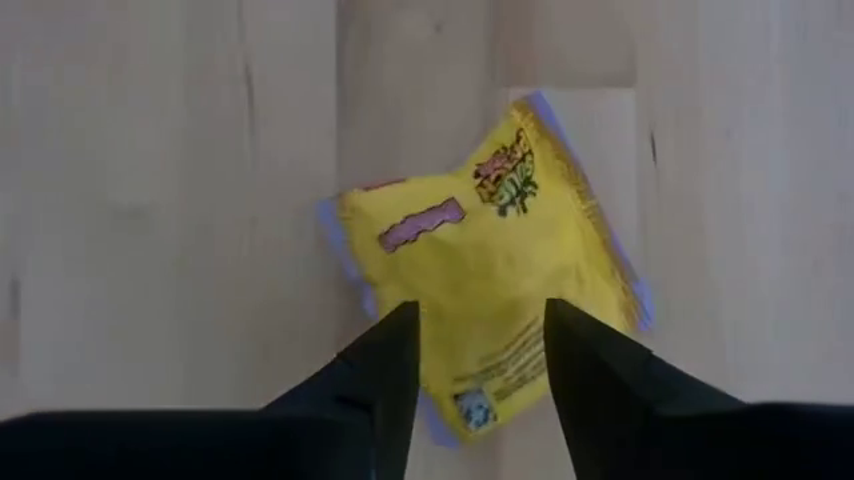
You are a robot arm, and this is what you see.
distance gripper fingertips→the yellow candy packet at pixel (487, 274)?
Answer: 1.2 cm
